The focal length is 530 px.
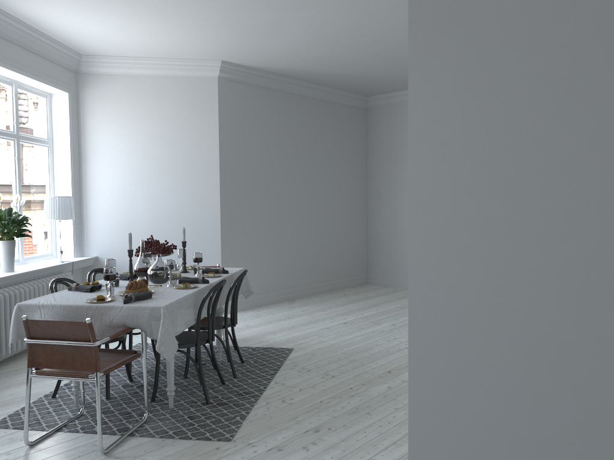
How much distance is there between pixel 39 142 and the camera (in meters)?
6.31

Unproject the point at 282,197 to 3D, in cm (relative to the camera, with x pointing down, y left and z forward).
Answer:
(-48, 37, 799)

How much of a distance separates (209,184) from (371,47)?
2.69m

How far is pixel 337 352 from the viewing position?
5297 mm

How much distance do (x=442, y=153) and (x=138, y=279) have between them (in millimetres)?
3095

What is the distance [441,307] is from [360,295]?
7.03 metres

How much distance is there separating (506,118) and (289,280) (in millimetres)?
6899

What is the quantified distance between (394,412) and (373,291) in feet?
16.7

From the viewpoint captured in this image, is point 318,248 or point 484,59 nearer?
point 484,59

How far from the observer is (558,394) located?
1.33 metres

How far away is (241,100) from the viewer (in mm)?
7336

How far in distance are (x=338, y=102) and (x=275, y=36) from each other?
3120mm

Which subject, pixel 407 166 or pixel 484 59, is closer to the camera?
pixel 484 59

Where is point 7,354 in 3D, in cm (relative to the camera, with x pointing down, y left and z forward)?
(116, 279, 495)

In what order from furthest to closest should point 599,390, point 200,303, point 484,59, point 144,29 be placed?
1. point 144,29
2. point 200,303
3. point 484,59
4. point 599,390

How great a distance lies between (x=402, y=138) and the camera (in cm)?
909

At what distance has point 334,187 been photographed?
8920 millimetres

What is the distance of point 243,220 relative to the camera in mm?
7420

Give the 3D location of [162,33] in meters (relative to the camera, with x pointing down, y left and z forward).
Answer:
(-2.13, 1.57, 5.78)

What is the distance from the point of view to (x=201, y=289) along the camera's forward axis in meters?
4.09

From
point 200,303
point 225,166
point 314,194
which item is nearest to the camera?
point 200,303

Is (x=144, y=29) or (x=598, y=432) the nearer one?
(x=598, y=432)

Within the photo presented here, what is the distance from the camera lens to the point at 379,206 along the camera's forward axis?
31.1 feet
